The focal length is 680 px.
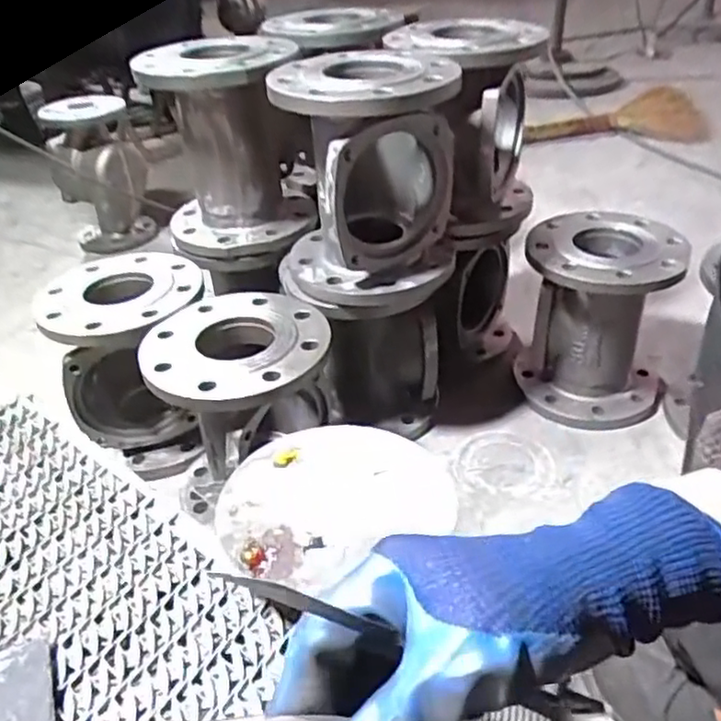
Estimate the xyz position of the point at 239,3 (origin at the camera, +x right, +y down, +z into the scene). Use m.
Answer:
(-0.389, -1.149, 2.172)

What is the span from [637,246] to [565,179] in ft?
2.761

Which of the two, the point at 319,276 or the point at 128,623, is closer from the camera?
the point at 128,623

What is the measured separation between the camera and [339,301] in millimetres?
747

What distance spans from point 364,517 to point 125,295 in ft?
1.478

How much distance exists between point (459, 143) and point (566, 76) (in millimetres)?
1674

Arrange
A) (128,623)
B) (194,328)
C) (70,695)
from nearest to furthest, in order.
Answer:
1. (70,695)
2. (128,623)
3. (194,328)

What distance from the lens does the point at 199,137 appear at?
32.58 inches

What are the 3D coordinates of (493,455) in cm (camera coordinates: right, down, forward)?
(17.1, 12.2, 86.7)

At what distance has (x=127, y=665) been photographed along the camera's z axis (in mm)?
437

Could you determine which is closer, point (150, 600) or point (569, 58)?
point (150, 600)

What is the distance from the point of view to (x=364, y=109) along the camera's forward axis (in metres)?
0.614

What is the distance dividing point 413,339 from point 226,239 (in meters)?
0.269

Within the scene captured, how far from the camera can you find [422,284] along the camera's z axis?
2.462 ft

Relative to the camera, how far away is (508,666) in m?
0.217

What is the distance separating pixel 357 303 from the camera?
741 mm

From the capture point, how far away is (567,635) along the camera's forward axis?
23.1 centimetres

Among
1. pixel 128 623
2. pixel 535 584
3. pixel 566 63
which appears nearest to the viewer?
pixel 535 584

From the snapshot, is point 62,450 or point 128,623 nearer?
point 128,623

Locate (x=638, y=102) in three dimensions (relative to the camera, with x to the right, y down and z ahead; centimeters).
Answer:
(84.7, -78.5, 205.6)

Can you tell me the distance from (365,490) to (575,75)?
2.177 metres

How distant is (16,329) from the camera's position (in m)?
1.134

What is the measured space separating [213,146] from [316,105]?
27.1cm
